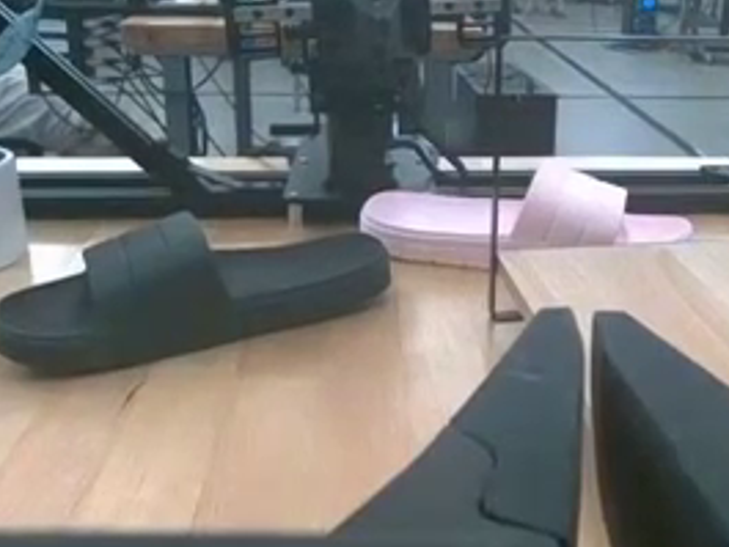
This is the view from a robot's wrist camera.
depth to point (152, 6) (cm): 208
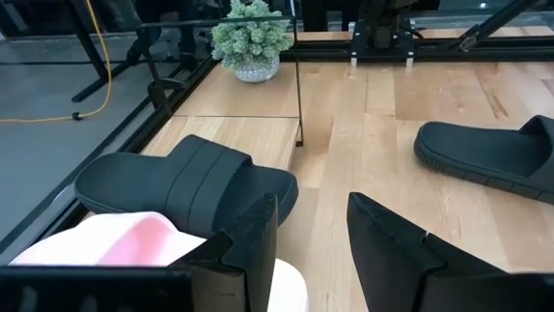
depth to point (30, 170) (cm): 201
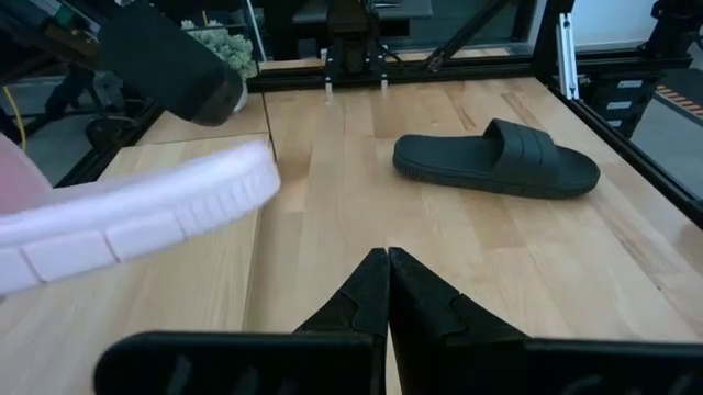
depth to point (199, 15) (cm): 95
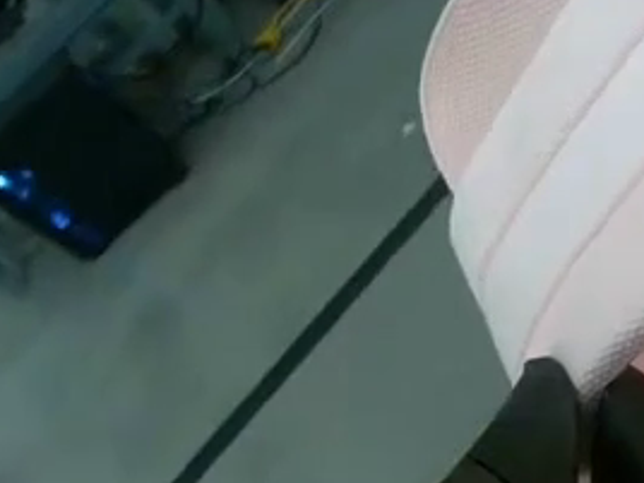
depth to point (227, 440) (cm): 187
